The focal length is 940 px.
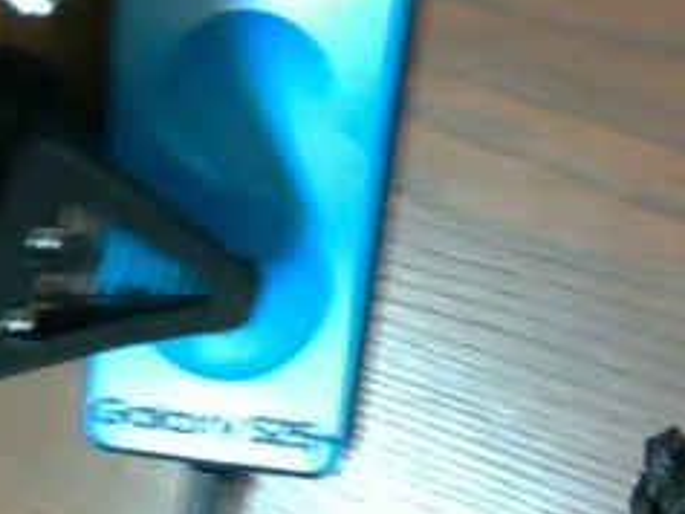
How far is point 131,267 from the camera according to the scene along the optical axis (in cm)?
23.5

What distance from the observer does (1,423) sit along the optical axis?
0.32 meters

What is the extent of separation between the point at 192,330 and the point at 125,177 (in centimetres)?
4.6

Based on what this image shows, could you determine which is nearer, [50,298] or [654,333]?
[50,298]

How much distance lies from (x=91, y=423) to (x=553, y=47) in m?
0.16

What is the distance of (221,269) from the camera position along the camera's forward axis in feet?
0.78

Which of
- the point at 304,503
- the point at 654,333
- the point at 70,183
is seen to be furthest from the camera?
the point at 304,503

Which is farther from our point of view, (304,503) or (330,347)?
(304,503)

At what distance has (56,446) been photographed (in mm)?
318

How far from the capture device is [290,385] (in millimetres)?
267

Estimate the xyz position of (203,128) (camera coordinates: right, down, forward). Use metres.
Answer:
(-0.038, -0.035, 0.255)

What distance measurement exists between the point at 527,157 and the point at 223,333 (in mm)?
92

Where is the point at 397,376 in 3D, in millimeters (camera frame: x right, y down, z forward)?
(14, 33, 270)

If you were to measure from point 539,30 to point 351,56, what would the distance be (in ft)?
0.14

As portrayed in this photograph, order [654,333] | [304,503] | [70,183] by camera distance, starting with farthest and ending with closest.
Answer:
[304,503] > [654,333] > [70,183]

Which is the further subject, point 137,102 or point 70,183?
point 137,102

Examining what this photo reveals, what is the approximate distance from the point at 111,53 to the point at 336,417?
4.71 inches

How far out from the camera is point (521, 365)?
259 millimetres

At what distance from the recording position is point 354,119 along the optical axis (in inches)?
9.64

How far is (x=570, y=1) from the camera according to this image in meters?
0.23

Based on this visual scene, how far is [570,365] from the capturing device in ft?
0.84

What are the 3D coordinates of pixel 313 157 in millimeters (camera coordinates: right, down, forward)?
(-8, -26, 250)

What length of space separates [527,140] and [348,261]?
0.176ft
